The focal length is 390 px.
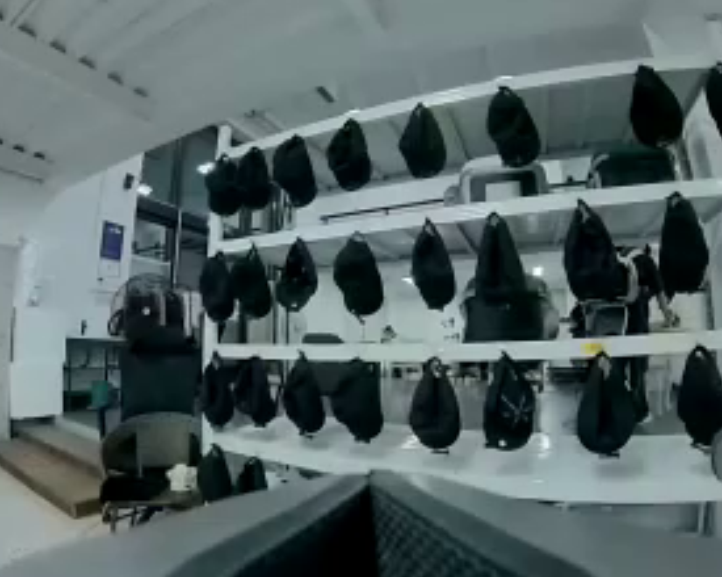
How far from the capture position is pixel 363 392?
3.740ft

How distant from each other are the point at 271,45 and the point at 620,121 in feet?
6.580

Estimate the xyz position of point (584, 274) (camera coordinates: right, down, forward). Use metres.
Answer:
(0.572, -0.036, 0.936)

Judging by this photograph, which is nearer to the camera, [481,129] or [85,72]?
[481,129]

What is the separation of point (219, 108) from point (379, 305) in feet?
7.605

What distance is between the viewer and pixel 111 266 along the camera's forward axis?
4.129 m

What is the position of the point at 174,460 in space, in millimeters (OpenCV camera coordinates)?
(-895, 830, 1716)

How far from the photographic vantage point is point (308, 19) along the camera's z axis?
1994 millimetres

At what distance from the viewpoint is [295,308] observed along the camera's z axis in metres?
1.310

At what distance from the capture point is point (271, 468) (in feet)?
5.645

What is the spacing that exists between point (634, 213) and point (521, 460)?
846mm

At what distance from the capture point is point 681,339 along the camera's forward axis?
0.867 m

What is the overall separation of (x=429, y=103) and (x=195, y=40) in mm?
1784

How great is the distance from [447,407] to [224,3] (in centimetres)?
229.3

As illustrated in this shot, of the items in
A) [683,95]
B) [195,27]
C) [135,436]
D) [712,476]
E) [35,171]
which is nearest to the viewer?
[712,476]

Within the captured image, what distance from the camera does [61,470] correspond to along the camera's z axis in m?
2.150

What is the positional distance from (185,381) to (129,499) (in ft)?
3.225

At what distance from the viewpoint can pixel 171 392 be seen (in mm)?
2175

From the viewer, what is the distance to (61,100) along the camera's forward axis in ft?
8.065

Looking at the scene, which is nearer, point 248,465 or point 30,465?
point 248,465

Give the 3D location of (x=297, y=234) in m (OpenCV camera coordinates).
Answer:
(-0.223, -0.191, 1.380)

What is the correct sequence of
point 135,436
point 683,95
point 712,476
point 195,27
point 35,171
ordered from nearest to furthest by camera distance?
point 712,476 < point 683,95 < point 135,436 < point 195,27 < point 35,171
